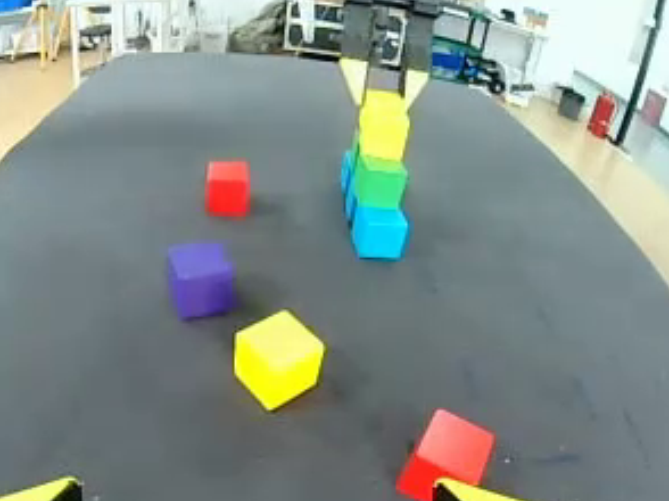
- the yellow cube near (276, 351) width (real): 1.6 inches.
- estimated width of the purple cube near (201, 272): 1.4 inches.
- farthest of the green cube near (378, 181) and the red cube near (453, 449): The green cube.
